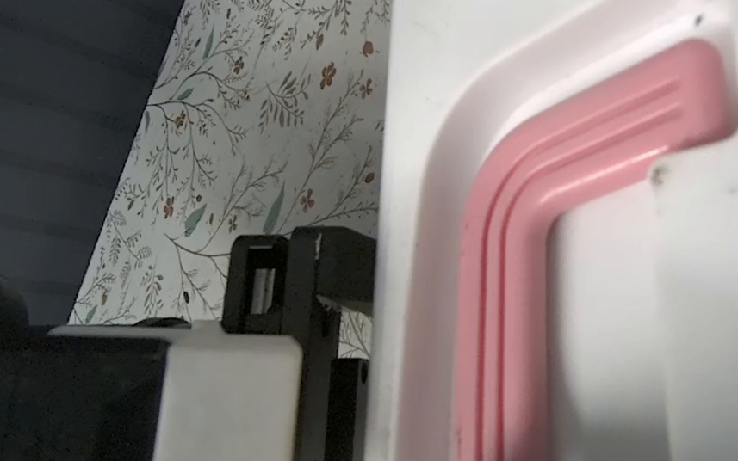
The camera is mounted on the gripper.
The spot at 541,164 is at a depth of 10.1 centimeters.
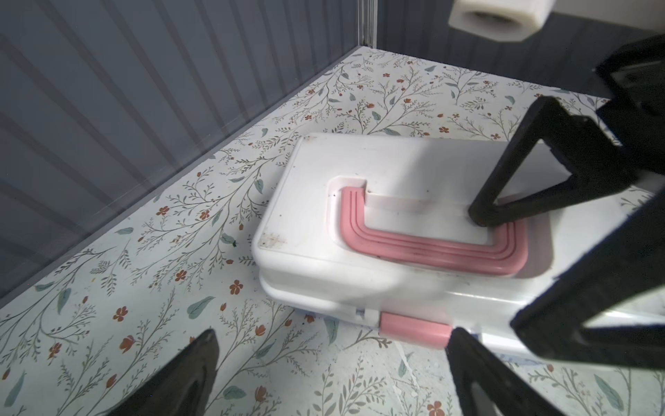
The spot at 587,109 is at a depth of 39.3 centimeters.
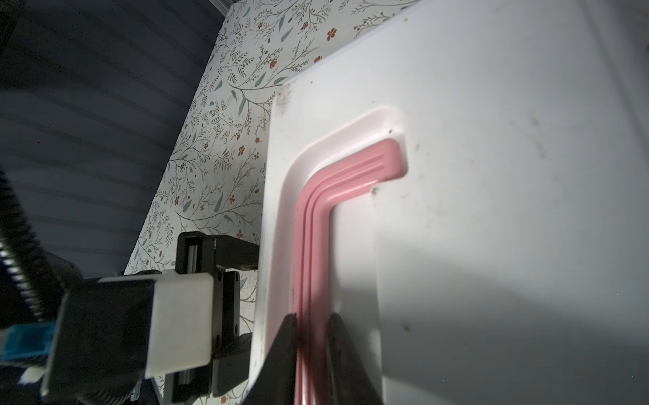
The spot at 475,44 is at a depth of 7.7 centimeters.
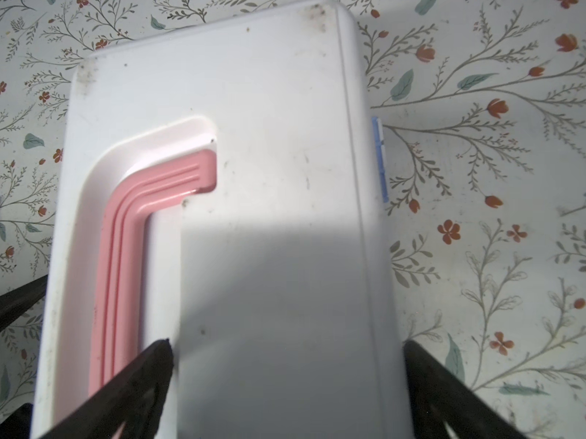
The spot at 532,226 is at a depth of 18.9 centimeters.
